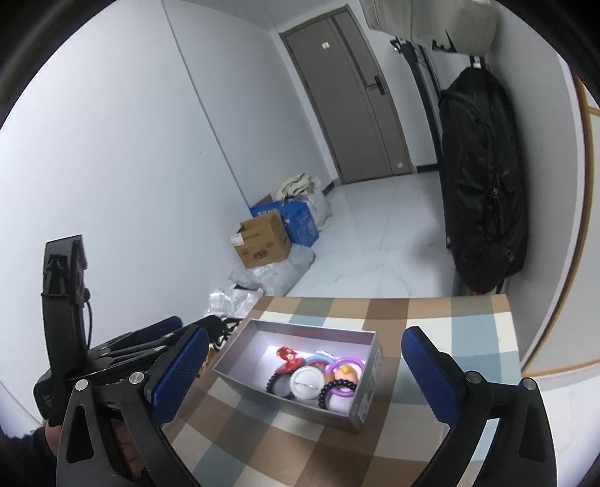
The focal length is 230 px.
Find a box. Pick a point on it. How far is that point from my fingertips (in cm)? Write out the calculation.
Where the fingertips would meet: at (308, 324), depth ≈ 12.9 cm
Box: at (261, 241), depth ≈ 118.8 cm
Ahead = object depth - fingertip depth = 118.8 - 12.9 = 105.9 cm
Right of the fingertips ≈ -23.4 cm
Down from the fingertips ≈ -13.7 cm
Straight-line distance = √(ahead² + right² + down²) = √(105.9² + (-23.4)² + (-13.7)²) = 109.3 cm
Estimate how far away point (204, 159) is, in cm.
112.8
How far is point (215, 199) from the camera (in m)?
1.201
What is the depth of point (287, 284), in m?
1.172
